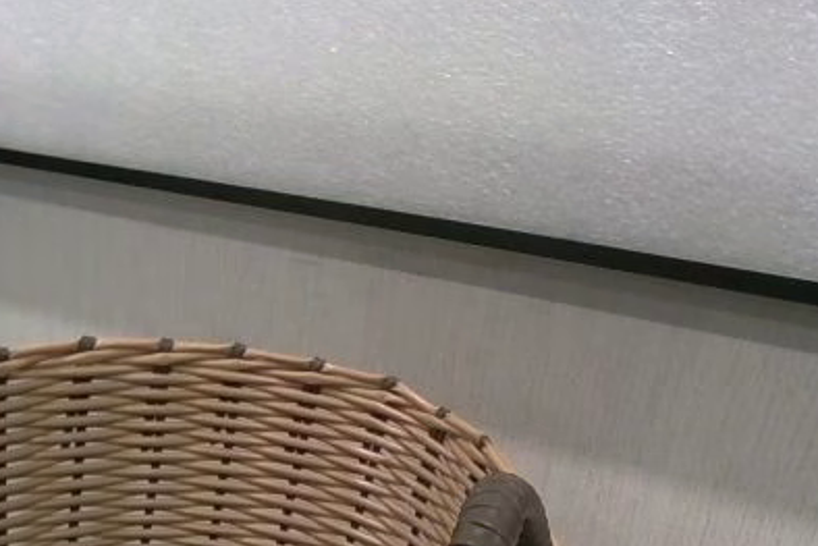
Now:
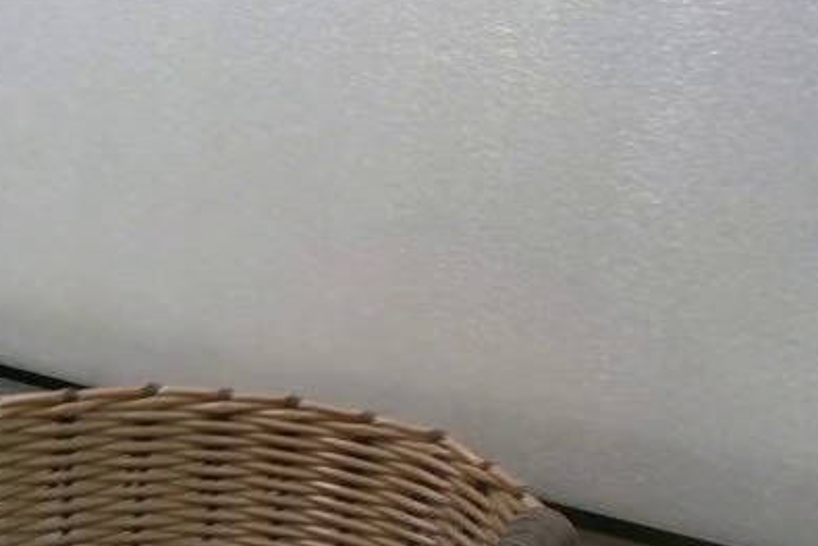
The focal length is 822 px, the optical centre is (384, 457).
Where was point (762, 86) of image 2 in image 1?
out of view
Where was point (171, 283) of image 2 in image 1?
[150, 27]
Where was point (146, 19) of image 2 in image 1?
out of view
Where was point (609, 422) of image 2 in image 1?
[645, 143]
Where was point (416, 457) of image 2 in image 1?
moved
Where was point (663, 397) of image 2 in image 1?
[709, 106]
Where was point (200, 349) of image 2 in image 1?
[188, 104]
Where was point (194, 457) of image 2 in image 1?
moved
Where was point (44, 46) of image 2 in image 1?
out of view
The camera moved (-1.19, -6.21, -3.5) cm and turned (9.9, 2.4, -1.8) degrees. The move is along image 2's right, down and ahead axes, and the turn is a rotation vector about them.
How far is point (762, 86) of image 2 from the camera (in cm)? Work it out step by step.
Same point in image 1: out of view, so can't triangulate
Depth ≈ 41.4 cm
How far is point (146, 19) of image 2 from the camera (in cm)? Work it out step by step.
Same point in image 1: out of view, so can't triangulate
Depth ≈ 55.6 cm
